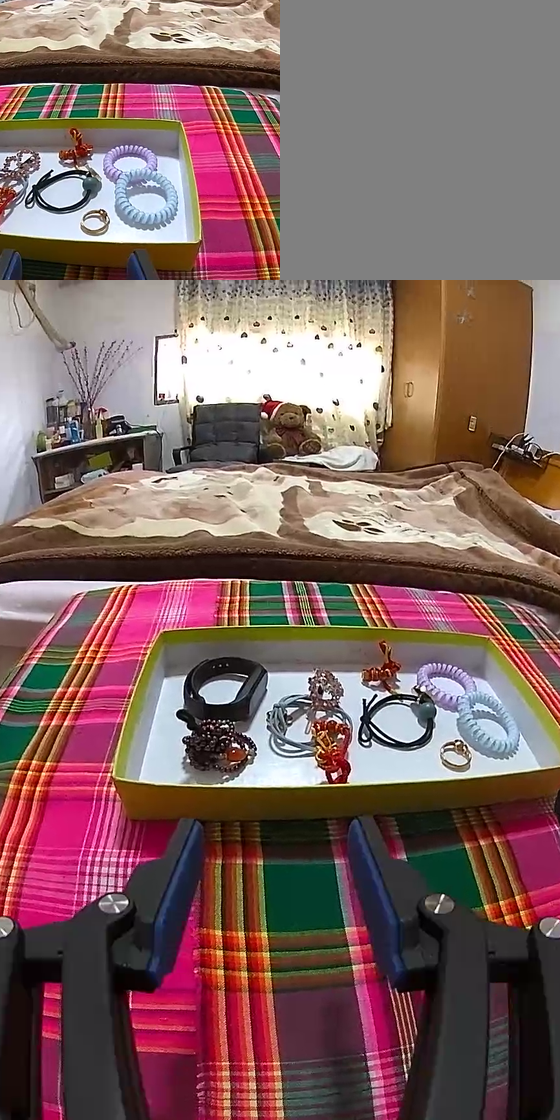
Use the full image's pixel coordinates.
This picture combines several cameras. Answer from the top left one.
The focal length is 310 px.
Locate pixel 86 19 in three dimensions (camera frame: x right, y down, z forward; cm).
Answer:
(-18.7, -47.2, 111.1)

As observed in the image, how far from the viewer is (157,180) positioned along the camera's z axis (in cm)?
26.8

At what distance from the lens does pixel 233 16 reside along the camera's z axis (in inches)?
50.68

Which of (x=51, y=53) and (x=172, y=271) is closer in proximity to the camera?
(x=172, y=271)

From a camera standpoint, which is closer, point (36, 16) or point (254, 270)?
point (254, 270)

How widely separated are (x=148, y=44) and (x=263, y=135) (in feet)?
1.901

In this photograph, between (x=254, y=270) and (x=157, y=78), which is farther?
(x=157, y=78)

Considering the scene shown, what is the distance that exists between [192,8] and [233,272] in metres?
1.470

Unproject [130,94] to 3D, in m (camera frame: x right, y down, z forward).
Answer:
(-0.012, -0.064, 0.427)

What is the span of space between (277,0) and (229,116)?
4.628 feet

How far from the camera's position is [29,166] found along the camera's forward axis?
28.7cm

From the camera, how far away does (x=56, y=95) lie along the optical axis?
0.427 m

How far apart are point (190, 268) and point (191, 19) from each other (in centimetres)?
116.4

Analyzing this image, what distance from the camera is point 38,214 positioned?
23.7 centimetres

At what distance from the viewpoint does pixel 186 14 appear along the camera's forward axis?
1.264 meters

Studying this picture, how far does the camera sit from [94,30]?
972 mm

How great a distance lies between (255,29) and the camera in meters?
1.163
